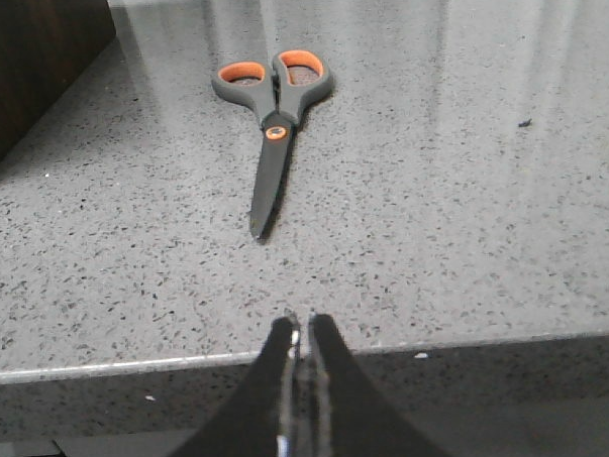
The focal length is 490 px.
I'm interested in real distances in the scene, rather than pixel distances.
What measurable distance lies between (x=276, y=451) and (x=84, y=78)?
0.375 m

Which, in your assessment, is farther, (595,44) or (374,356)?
(595,44)

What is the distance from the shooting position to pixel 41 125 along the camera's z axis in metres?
0.313

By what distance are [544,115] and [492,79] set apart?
0.054 metres

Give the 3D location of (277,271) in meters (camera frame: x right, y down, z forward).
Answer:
(-0.011, 0.017, 0.193)

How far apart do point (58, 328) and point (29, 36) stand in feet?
0.731

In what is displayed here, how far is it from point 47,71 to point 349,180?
9.12 inches

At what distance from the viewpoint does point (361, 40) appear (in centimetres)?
39.1

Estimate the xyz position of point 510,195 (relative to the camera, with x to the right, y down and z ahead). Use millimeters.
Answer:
(91, -15, 219)

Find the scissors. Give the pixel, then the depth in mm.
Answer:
(273, 118), 279 mm

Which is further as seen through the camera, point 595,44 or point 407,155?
point 595,44

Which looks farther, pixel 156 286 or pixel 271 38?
pixel 271 38

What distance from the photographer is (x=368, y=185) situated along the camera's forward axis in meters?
0.234

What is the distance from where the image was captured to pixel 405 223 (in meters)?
0.209

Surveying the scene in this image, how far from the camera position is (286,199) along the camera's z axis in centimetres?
23.0

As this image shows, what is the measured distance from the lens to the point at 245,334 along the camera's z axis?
6.72 inches

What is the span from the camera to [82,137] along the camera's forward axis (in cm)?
29.6

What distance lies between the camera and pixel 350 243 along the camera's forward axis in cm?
20.3
